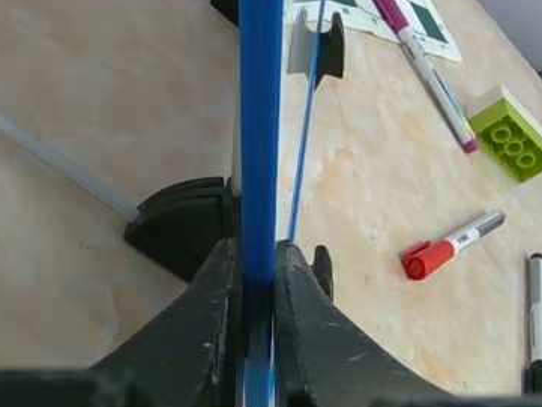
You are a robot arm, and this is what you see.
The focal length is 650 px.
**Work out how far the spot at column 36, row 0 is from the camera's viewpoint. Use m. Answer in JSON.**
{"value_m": 0.22}

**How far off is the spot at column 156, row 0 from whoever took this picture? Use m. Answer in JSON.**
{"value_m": 0.27}

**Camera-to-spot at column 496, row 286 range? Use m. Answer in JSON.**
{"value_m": 0.38}

